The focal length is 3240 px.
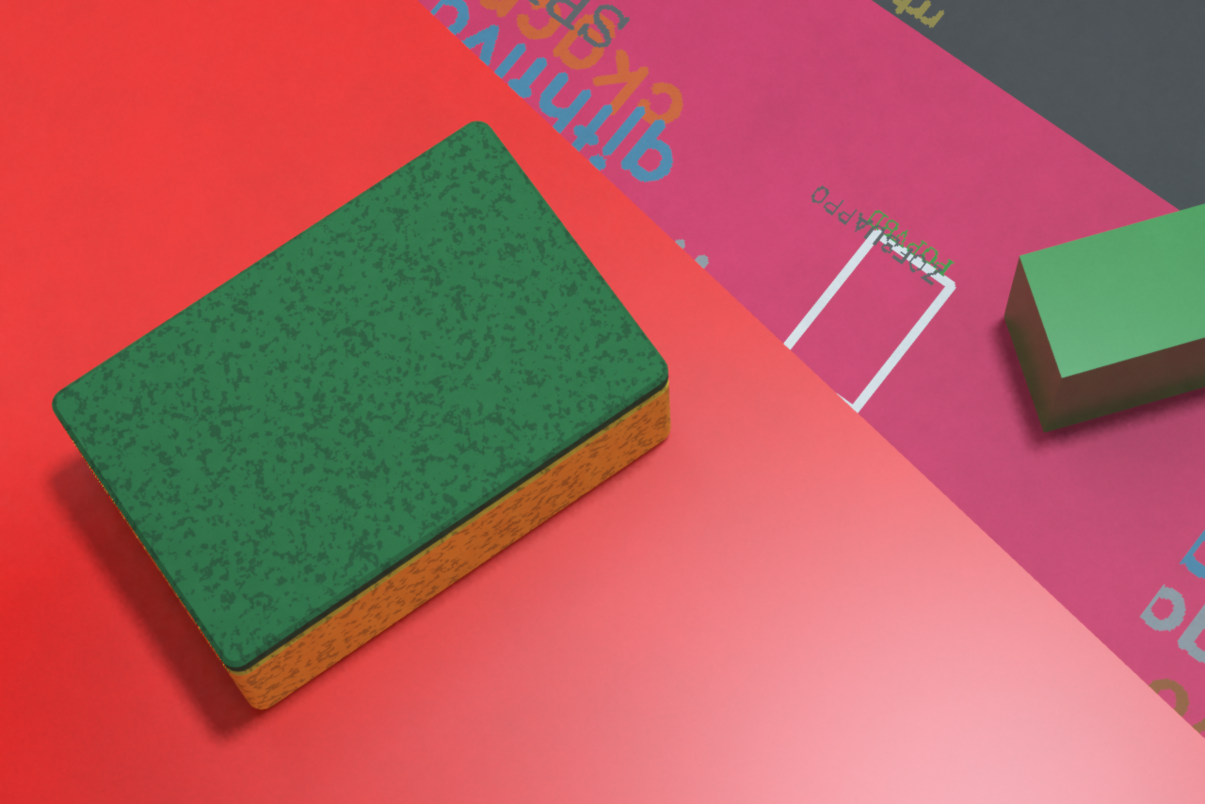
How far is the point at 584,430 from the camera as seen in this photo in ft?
2.072

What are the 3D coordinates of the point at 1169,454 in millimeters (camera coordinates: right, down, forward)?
(117, 11, 668)

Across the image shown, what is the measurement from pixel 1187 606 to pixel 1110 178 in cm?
9.4

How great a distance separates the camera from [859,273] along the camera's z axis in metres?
0.683

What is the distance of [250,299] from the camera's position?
64.2 cm

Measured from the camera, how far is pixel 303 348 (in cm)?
63.8

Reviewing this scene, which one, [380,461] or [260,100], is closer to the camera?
[380,461]

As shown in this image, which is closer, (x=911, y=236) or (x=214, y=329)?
(x=214, y=329)

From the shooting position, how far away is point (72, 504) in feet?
2.207

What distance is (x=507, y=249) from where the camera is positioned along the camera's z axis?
0.643 metres

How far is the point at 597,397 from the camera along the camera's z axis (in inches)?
24.92

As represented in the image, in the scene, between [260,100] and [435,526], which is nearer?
[435,526]

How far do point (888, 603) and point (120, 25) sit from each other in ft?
0.687

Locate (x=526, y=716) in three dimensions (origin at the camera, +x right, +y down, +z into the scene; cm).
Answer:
(-1.5, 6.4, 65.6)

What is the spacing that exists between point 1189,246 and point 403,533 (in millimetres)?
166

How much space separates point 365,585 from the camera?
625 millimetres

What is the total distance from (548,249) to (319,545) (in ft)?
0.245

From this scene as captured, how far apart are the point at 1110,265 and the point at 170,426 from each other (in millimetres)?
188

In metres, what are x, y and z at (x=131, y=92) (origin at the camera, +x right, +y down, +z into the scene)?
(-0.102, -0.067, 0.700)

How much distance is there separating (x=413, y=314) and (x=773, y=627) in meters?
0.098

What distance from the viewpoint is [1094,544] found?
663 mm
